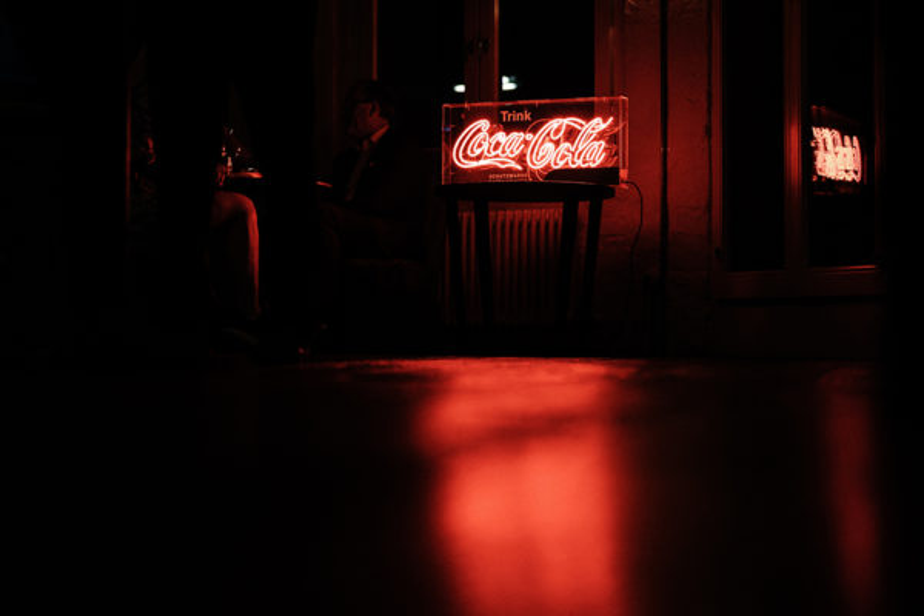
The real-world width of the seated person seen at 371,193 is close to 41 centimeters.
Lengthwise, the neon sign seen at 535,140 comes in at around 67 centimeters.
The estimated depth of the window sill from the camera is 441 centimeters.
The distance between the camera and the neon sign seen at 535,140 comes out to 444 centimeters.
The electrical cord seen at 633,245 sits 487 centimeters from the camera.
